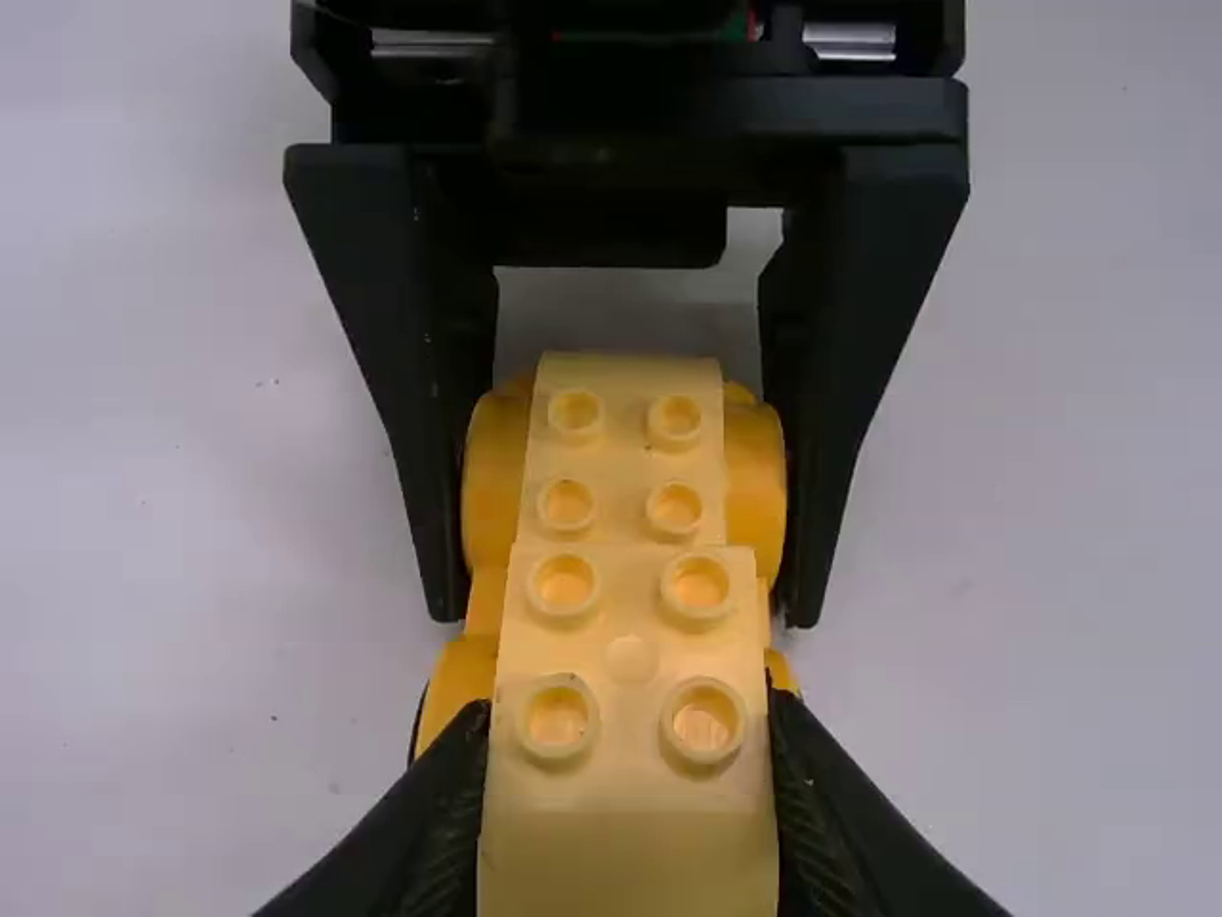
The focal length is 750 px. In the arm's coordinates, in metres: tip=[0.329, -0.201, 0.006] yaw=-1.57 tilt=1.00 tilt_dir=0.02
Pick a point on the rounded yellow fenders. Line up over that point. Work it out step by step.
Rounded yellow fenders: pixel (758, 488)
Spot straight below the gripper: (631, 736)
Gap right in the picture ≈ 0.021 m
Gap up in the picture ≈ 0.041 m
Picture right, in the arm's axes = (cos(yaw), sin(yaw)) = (cos(-1.57), sin(-1.57)) = (0.001, -1.000)
Picture up, in the arm's axes = (-sin(yaw), cos(yaw)) = (1.000, 0.001)
Move = gap right × picture right + gap up × picture up = 0.021 × (0.001, -1.000) + 0.041 × (1.000, 0.001) = (0.041, -0.021) m
Goal = tip + move = (0.329, -0.201) + (0.041, -0.021) = (0.370, -0.222) m
Length of the move = √(0.041² + (-0.021)²) = 0.046 m
Lined up before moving (within 0.02 m)? 0.046 ≥ 0.02, so no
